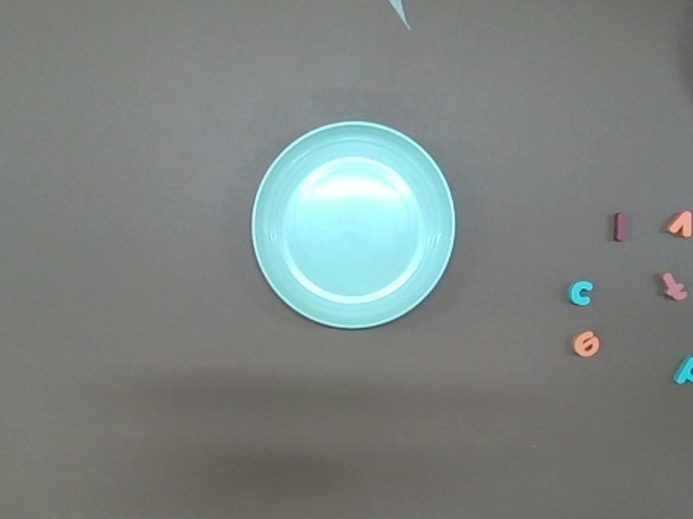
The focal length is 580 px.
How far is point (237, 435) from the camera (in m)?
0.626
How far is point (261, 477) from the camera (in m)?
0.634
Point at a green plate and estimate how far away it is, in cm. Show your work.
Location: (355, 225)
Opposite edges: (280, 298), (425, 153)
Apparent size = sqrt((425 - 280)^2 + (298 - 153)^2) = 205 px
True size ≈ 19.7 cm
Depth = focal length * true size / apparent size = 580 * 19.7 / 205 = 55.7 cm
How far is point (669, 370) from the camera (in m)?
0.612
